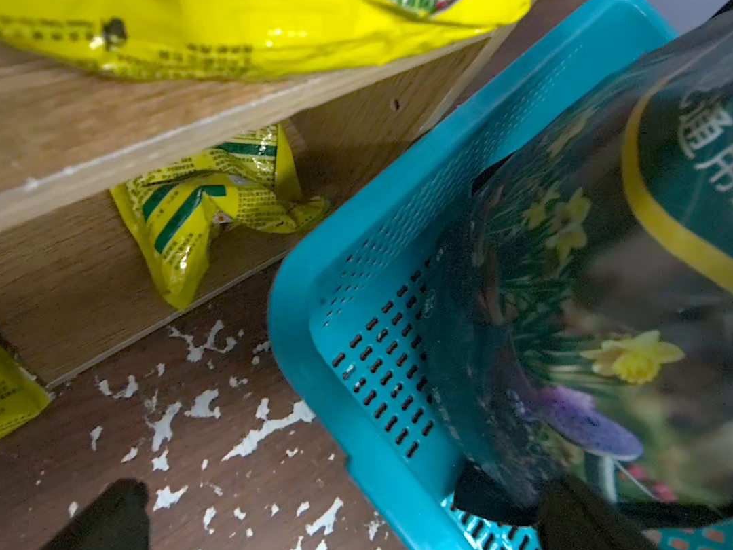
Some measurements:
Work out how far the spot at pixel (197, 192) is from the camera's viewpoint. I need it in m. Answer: 0.194
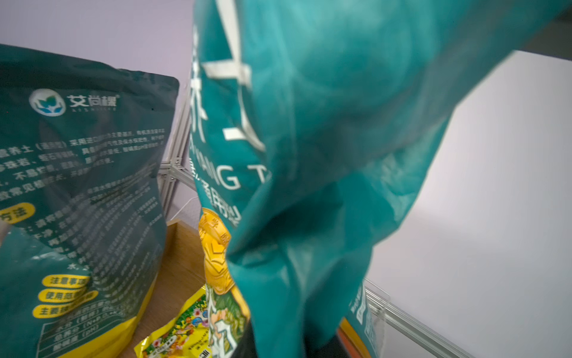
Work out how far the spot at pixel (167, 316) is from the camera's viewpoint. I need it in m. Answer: 0.325
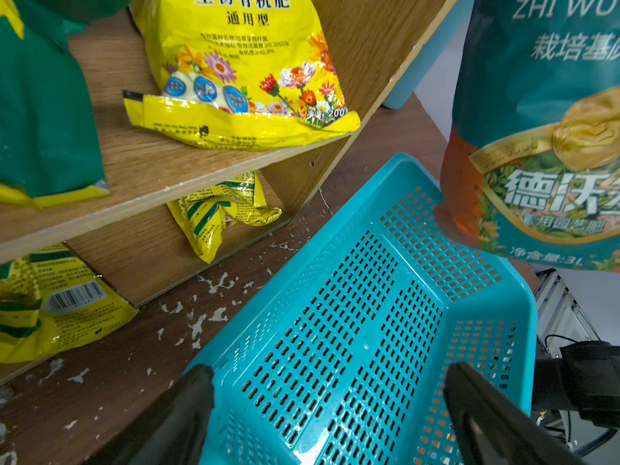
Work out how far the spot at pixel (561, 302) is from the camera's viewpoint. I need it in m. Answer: 0.541
